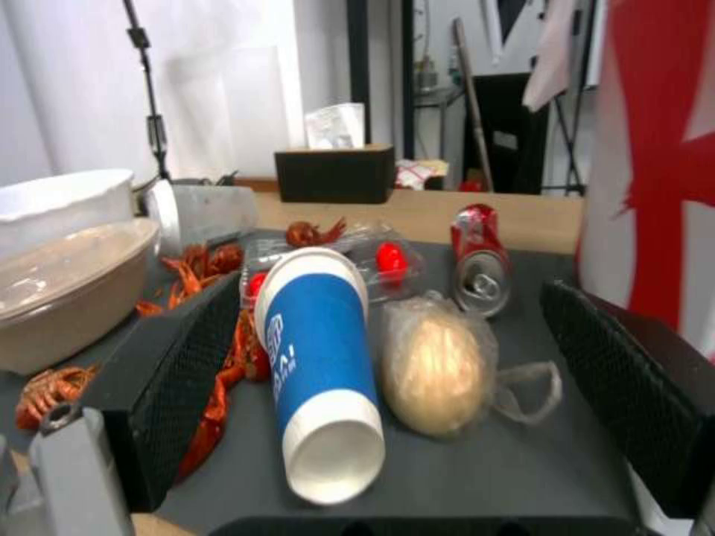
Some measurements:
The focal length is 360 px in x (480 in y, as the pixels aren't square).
Prompt: I'd like to know the width of the blue cup.
Response: 6.4 cm

Prompt: Tell me the distance from the camera to the wad.
Response: 24.3 cm

Prompt: How far from the blue cup is the wad?
Response: 8.0 cm

